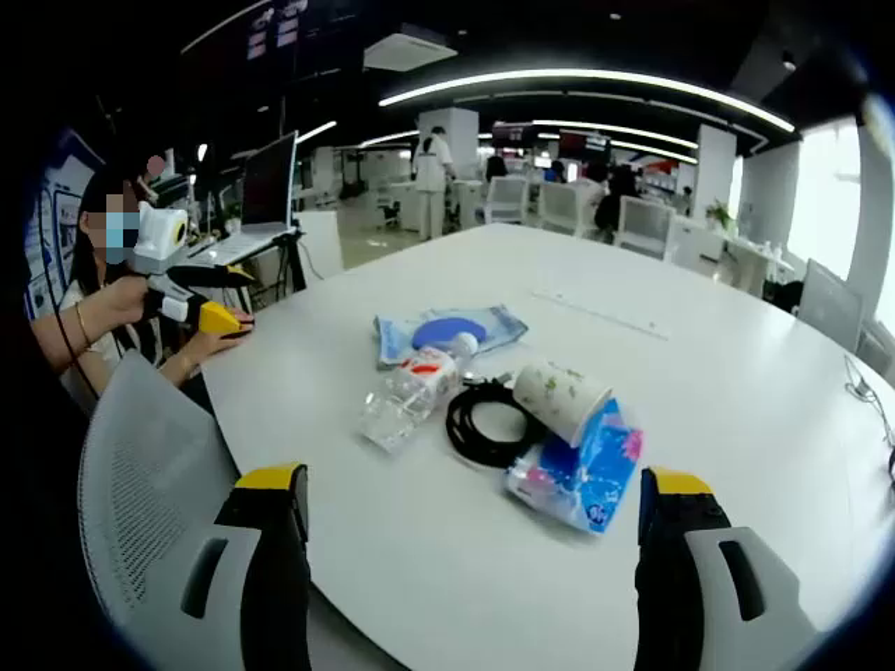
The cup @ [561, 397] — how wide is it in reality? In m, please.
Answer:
0.056 m.
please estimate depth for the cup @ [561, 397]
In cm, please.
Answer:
25.0 cm.
